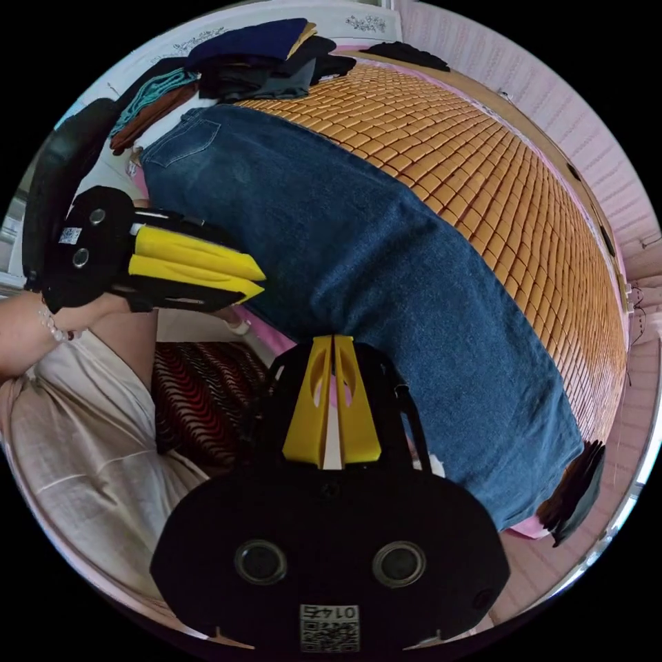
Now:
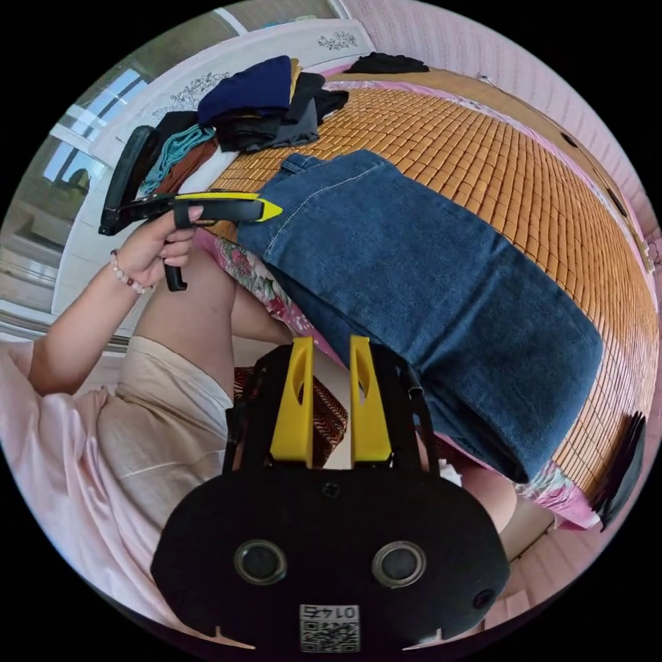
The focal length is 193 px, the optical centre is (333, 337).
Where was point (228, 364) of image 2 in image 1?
[146, 343]
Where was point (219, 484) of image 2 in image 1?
on the gripper
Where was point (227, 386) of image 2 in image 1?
[143, 371]
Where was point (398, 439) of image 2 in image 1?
on the gripper
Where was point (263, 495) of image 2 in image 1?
on the gripper
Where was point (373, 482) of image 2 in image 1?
on the gripper
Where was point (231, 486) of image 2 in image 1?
on the gripper
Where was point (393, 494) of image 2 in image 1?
on the gripper
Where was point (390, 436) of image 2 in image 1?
on the gripper
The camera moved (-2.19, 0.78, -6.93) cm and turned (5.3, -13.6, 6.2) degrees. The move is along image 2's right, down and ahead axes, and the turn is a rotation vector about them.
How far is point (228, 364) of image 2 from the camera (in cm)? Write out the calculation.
In image 1: (146, 343)
Lens distortion: too large to triangulate
Estimated depth ≈ 34.4 cm
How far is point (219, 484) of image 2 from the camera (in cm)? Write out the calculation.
In image 1: it moves with the camera, so can't triangulate
Estimated depth ≈ 4.2 cm
